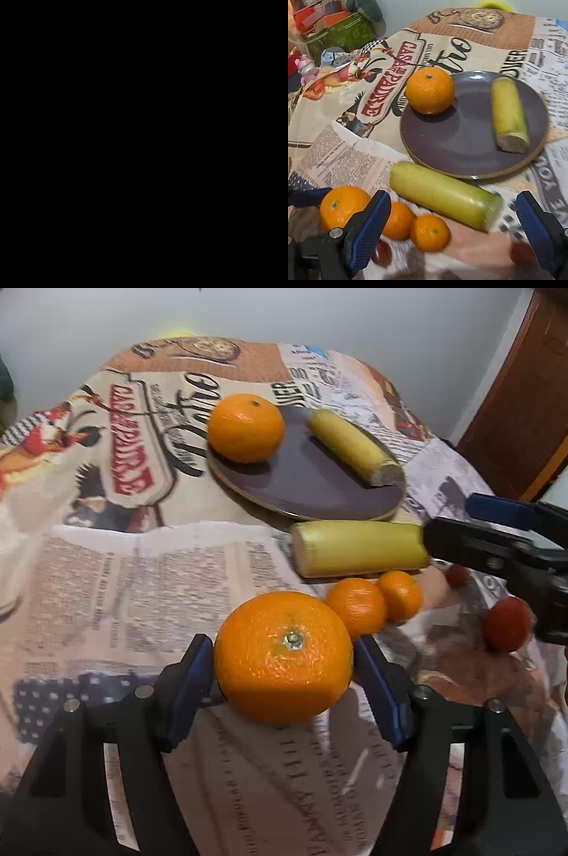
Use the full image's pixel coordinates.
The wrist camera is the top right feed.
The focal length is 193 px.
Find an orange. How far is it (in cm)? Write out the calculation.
Location: (430, 90)
Opposite edges: (404, 90), (454, 90)
Size in the image = 454 - 404 = 50 px
True size ~ 6.5 cm
Distance = focal length * true size / size in the image = 193 * 6.5 / 50 = 25.1 cm
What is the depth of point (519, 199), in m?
0.106
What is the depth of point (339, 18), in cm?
101.7
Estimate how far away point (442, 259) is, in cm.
15.0
